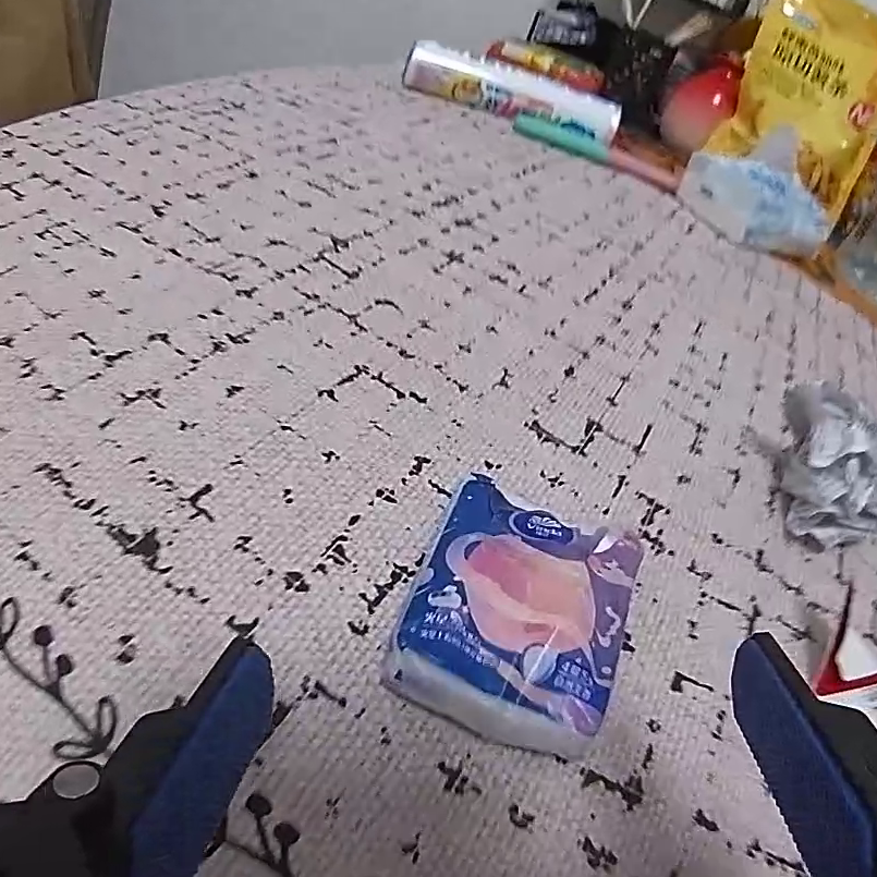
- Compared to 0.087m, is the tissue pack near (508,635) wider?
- no
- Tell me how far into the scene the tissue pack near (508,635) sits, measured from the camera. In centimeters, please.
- 15.4cm
